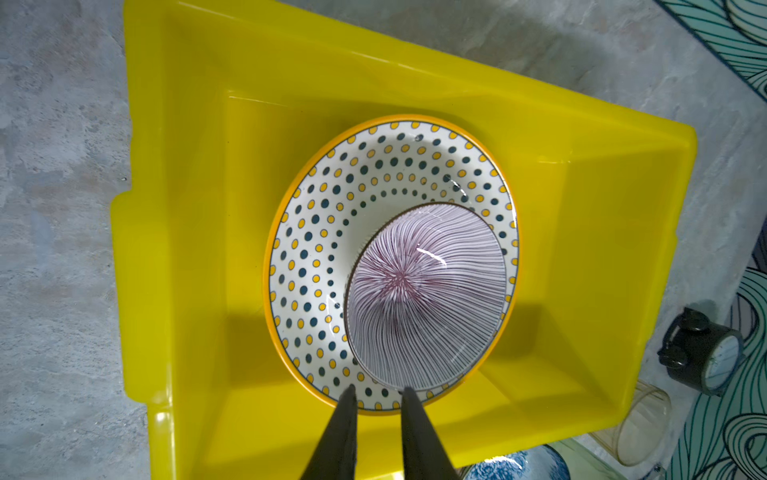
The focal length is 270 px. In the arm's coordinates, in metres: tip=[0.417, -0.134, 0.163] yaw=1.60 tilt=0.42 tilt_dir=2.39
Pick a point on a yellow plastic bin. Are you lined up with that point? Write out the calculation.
Yellow plastic bin: pixel (251, 79)
Where the gripper would land: (328, 293)
Offset right in the picture ≈ -0.042 m
Offset up in the picture ≈ 0.130 m
Picture right, in the arm's axes = (cos(yaw), sin(yaw)) = (cos(1.60), sin(1.60)) = (-0.029, 1.000)
Picture up, in the arm's axes = (-sin(yaw), cos(yaw)) = (-1.000, -0.029)
Move = offset right × picture right + offset up × picture up = -0.042 × (-0.029, 1.000) + 0.130 × (-1.000, -0.029) = (-0.129, -0.046) m
Goal = tip + move = (0.417, -0.134) + (-0.129, -0.046) = (0.288, -0.180) m
Length of the move = √((-0.129)² + (-0.046)²) = 0.137 m
Lined up (within 0.02 m)? 0.137 ≥ 0.02, so no
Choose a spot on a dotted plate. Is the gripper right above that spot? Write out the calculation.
Dotted plate: pixel (400, 162)
Where the gripper would land: (328, 293)
Offset right in the picture ≈ 0.056 m
Offset up in the picture ≈ 0.090 m
Picture right, in the arm's axes = (cos(yaw), sin(yaw)) = (cos(1.60), sin(1.60)) = (-0.029, 1.000)
Picture up, in the arm's axes = (-sin(yaw), cos(yaw)) = (-1.000, -0.029)
Move = offset right × picture right + offset up × picture up = 0.056 × (-0.029, 1.000) + 0.090 × (-1.000, -0.029) = (-0.092, 0.053) m
Goal = tip + move = (0.417, -0.134) + (-0.092, 0.053) = (0.325, -0.081) m
Length of the move = √((-0.092)² + 0.053²) = 0.106 m
Lined up (within 0.02 m)? 0.106 ≥ 0.02, so no
